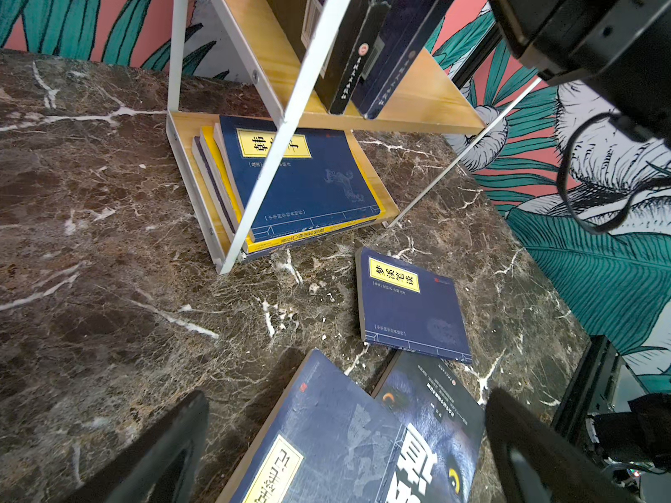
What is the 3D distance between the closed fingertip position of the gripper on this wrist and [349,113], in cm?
17.7

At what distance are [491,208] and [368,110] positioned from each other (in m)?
0.649

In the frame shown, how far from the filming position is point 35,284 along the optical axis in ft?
0.809

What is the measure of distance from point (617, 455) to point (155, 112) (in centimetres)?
81.9

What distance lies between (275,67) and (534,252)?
822 millimetres

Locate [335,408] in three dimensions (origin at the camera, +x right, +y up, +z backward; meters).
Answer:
(0.000, -0.143, -0.282)

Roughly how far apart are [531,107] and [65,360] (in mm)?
947

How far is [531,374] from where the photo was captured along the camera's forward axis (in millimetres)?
483

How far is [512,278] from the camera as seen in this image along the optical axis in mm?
608

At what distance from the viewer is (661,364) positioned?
0.611 m

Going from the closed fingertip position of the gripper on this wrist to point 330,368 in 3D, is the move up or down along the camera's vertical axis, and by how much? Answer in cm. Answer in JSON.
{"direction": "down", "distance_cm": 6.4}

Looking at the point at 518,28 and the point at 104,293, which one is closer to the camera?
the point at 518,28

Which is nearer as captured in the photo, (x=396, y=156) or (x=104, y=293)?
(x=104, y=293)

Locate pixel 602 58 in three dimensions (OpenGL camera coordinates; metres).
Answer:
(0.107, 0.073, -0.107)

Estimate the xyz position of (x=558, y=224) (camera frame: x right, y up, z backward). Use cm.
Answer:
(56.6, 6.6, -69.7)

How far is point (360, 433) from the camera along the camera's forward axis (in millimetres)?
282

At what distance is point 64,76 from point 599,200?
982 millimetres

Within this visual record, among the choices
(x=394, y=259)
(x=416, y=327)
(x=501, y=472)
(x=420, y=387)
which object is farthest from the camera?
(x=394, y=259)

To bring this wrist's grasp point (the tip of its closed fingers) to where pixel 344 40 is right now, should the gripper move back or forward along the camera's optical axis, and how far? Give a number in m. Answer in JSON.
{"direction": "forward", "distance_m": 0.061}

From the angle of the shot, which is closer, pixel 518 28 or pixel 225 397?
pixel 518 28

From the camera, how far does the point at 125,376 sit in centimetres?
24.5

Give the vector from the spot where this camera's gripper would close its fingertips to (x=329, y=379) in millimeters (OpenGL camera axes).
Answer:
(-8, -72, -196)

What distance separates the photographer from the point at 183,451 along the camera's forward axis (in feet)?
0.278

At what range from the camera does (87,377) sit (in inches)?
9.24

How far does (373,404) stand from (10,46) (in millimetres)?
566

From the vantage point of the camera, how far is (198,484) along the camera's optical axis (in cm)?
23.5

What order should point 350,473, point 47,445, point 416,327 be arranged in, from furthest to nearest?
point 416,327 > point 350,473 > point 47,445
